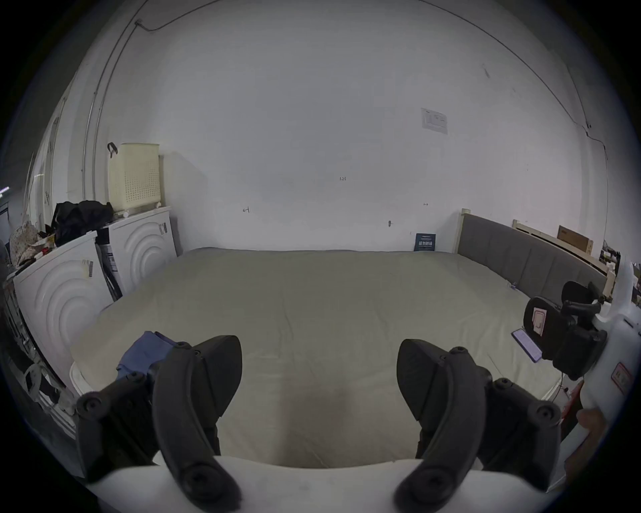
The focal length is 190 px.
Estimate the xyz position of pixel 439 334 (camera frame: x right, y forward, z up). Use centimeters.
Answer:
(37.0, 48.7, -24.1)

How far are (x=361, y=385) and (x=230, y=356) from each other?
38.4cm

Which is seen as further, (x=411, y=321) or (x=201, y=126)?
(x=201, y=126)

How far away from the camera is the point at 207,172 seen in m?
1.092

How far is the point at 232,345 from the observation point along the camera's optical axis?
8.9 centimetres

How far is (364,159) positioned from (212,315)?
1172mm

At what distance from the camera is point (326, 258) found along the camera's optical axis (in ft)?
3.578

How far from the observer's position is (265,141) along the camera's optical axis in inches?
40.86

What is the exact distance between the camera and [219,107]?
923mm

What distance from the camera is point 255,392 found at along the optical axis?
1.079 feet

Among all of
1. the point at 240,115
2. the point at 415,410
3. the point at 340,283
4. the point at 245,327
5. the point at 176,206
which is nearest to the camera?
the point at 415,410

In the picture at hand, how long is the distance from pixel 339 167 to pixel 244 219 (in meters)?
0.720

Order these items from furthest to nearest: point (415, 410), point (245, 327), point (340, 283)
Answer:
1. point (340, 283)
2. point (245, 327)
3. point (415, 410)

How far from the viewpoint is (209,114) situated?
93.6cm

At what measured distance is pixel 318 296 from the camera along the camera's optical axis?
0.703 meters

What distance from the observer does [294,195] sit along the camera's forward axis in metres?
1.165

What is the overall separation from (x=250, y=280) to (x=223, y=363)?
0.783 m

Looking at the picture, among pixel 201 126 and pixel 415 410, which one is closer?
pixel 415 410

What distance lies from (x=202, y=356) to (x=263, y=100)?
1.419 meters

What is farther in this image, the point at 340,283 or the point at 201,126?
the point at 201,126

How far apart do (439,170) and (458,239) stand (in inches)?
20.93

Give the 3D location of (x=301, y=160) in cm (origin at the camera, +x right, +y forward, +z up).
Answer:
(-12.3, 109.0, 60.6)

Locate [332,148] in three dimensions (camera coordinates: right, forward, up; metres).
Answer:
(0.074, 1.063, 0.683)
